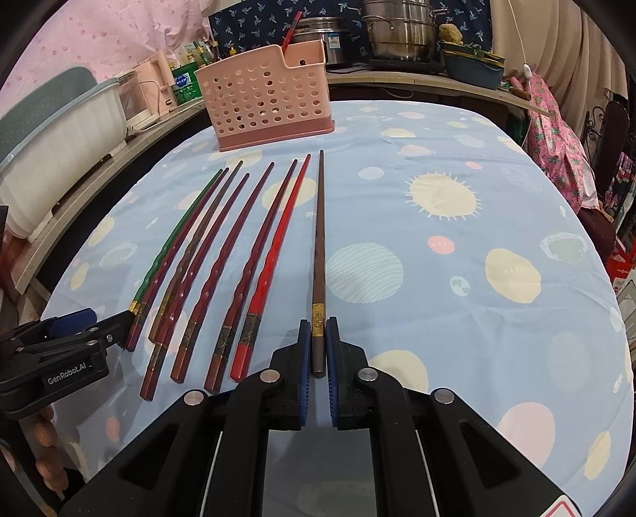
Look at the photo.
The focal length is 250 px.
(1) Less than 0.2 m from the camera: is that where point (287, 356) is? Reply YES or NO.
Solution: YES
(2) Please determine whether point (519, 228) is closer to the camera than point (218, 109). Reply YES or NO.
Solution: YES
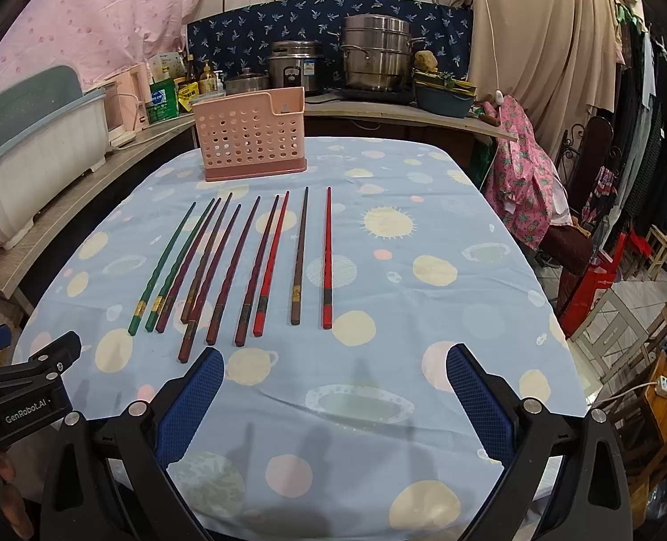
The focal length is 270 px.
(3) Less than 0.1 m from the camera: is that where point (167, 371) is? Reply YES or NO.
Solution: NO
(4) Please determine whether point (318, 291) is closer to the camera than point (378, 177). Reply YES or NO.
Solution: YES
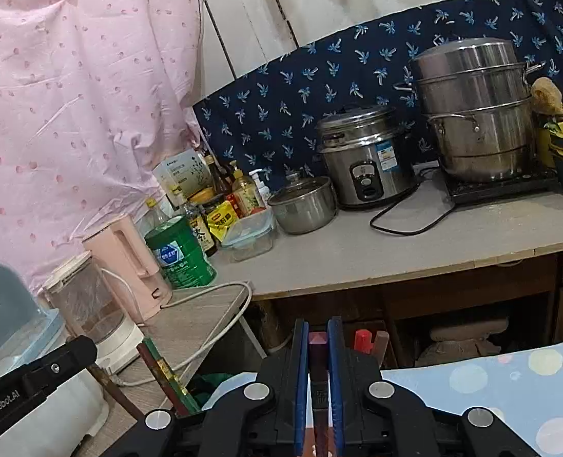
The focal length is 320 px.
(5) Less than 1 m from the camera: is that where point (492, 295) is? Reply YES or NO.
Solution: YES
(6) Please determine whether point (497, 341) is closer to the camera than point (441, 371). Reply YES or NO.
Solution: NO
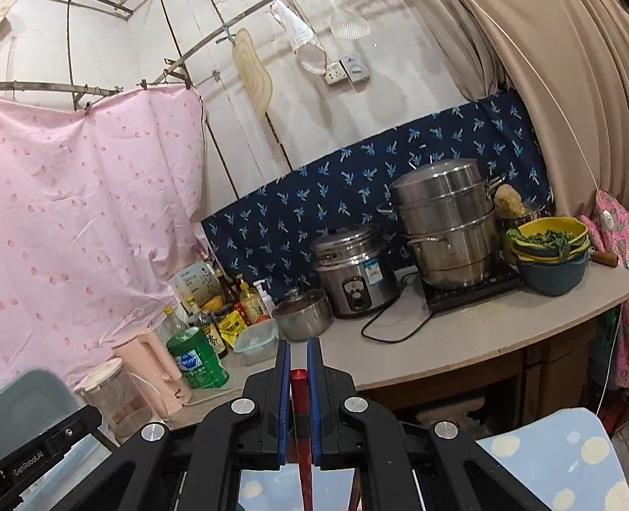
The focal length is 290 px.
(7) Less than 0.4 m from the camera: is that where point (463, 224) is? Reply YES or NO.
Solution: NO
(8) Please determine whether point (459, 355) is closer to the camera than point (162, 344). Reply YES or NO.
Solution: YES
